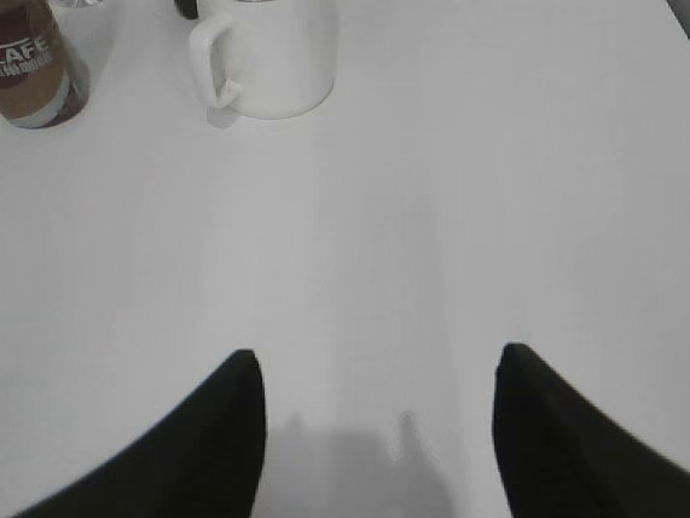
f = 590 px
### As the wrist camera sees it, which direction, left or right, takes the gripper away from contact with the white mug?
Right

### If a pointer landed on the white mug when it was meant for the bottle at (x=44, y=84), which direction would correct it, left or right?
Left

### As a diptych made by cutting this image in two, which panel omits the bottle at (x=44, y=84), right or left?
Right

